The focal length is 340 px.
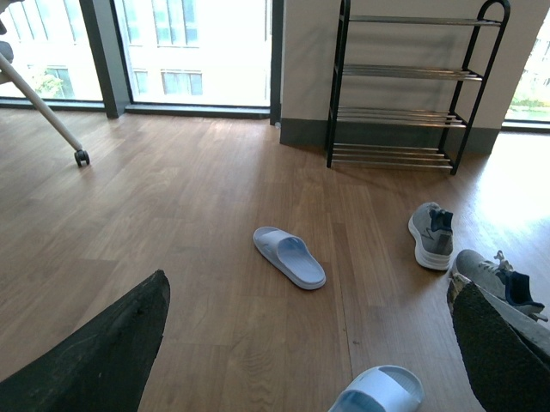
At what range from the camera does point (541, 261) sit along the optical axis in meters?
0.880

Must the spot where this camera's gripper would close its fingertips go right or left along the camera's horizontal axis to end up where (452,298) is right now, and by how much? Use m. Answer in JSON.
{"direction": "right", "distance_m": 0.042}

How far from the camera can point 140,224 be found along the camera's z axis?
98.0 cm

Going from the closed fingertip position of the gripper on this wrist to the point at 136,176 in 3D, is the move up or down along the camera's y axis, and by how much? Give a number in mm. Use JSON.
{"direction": "up", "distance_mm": 146}

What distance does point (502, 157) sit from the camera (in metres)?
1.437

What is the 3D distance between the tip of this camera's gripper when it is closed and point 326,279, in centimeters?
72.8

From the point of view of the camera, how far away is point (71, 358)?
65 millimetres

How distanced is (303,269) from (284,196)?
1.280ft

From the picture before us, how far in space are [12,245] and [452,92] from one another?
1.578 meters

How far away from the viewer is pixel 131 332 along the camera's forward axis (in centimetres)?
7.8

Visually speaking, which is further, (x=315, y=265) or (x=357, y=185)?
(x=357, y=185)

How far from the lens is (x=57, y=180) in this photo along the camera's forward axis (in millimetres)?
1196

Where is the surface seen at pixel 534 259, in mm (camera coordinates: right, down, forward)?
(676, 127, 885)

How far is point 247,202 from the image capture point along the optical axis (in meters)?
1.096

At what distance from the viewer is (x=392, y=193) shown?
115.8cm

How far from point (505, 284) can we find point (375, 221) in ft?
1.226

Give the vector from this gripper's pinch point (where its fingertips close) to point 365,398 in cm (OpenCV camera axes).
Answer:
(12.5, 25.5, 39.9)

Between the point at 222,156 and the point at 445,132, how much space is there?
36.95 inches

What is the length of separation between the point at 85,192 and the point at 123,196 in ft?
0.446

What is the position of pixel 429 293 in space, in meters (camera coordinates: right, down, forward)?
(0.351, 0.190, 0.777)

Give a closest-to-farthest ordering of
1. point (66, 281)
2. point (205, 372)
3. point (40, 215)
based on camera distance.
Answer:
point (205, 372) → point (66, 281) → point (40, 215)

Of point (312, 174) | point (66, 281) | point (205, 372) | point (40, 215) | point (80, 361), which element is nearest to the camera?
point (80, 361)

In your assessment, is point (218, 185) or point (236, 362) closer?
point (236, 362)

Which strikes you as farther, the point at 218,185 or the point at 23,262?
the point at 218,185

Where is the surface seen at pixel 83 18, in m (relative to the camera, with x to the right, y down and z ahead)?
(-0.931, -0.938, 1.654)

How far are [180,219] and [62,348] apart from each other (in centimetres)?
96.5

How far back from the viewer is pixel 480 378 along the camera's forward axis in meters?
0.084
